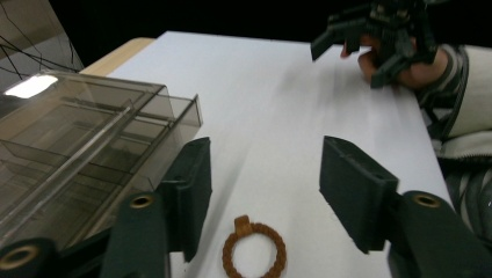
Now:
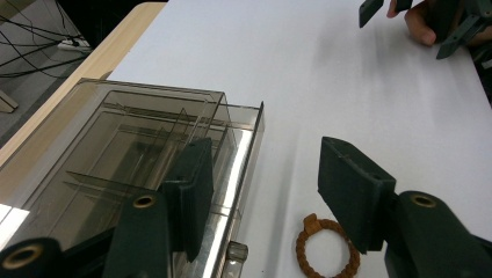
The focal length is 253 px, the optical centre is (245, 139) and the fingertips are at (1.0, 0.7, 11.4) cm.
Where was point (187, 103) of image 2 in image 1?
[131, 94]
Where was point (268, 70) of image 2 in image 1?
[233, 94]
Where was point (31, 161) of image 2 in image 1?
out of view
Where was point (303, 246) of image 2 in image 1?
[231, 247]
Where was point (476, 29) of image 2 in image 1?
[399, 66]
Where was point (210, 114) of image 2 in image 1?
[144, 102]
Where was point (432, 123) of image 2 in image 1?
[375, 147]
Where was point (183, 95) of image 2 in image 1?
[129, 87]
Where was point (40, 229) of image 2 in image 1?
out of view
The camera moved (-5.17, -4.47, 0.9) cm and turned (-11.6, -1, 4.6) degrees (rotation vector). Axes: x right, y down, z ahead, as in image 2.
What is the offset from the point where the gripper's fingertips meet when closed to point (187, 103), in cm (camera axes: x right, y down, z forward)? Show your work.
In image 1: (131, 94)
Lens distortion: small
With the camera's turn undone = (131, 94) rotated by (11.6, 1, -4.6) degrees = (125, 49)
Parallax in x = 125 - 187 = -62 px
Pixels from centre = 125 - 245 = -120 px
Depth = (focal length × move right - pixels from centre × move ahead) / parallax = (253 × (-5.17) - (-120) × 0.9) / (-62) = (-1308.01 - (-108)) / (-62) = -1200.01 / (-62) = 19.4 cm
Right of the camera = (x - centre x) × depth / focal length = (187 - 245) × 19.4 / 253 = -4.4 cm
Down from the camera = (y - centre y) × depth / focal length = (103 - 139) × 19.4 / 253 = -2.8 cm
From the fingertips = (right, down, depth) - fingertips = (-4.4, -2.8, 19.4) - (1.0, 0.7, 11.4) = (-5.4, -3.5, 8.0) cm
Between the fingers? no
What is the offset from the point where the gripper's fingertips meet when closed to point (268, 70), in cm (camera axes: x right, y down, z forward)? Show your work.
In image 1: (233, 94)
Lens distortion: small
With the camera's turn undone = (233, 94) rotated by (11.6, 1, -4.6) degrees = (231, 40)
Parallax in x = 231 - 268 = -37 px
Pixels from centre = 231 - 245 = -14 px
Depth = (focal length × move right - pixels from centre × move ahead) / parallax = (253 × (-5.17) - (-14) × 0.9) / (-37) = (-1308.01 - (-12.6)) / (-37) = -1295.41 / (-37) = 35.0 cm
Right of the camera = (x - centre x) × depth / focal length = (268 - 245) × 35.0 / 253 = 3.2 cm
Down from the camera = (y - centre y) × depth / focal length = (70 - 139) × 35.0 / 253 = -9.5 cm
From the fingertips = (right, down, depth) - fingertips = (3.2, -9.5, 35.0) - (1.0, 0.7, 11.4) = (2.2, -10.2, 23.6) cm
Between the fingers? no
